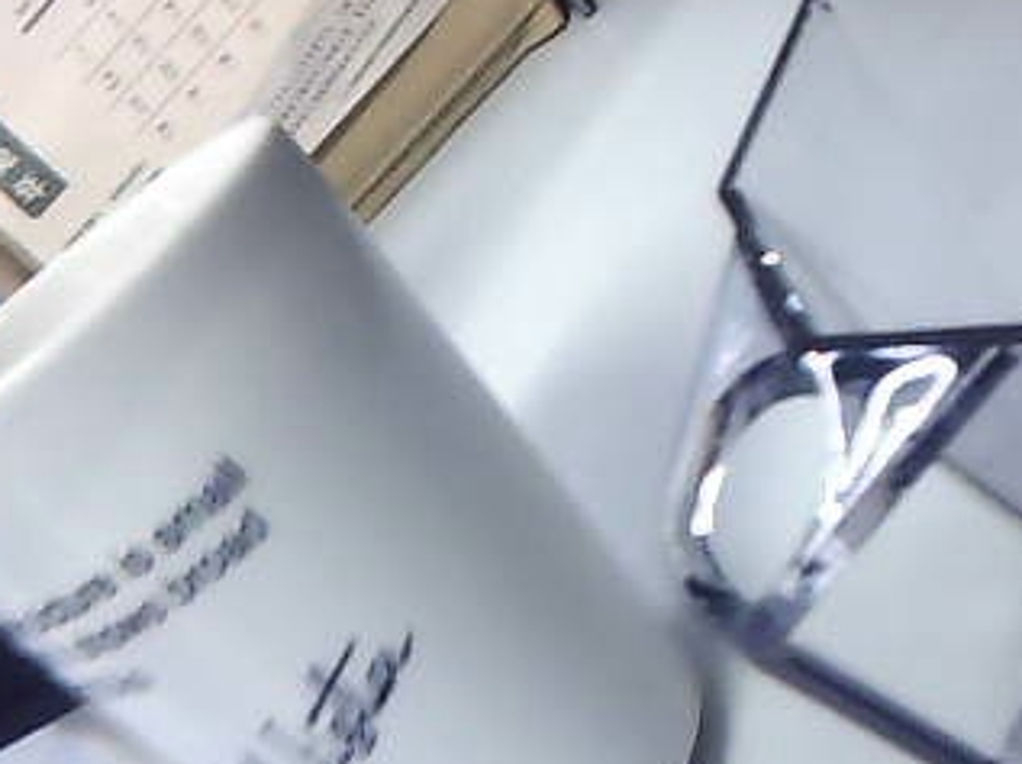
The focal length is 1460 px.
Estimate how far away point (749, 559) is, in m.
0.28
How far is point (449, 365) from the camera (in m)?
0.22
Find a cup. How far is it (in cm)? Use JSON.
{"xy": [214, 465], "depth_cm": 18.9}
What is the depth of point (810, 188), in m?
0.17
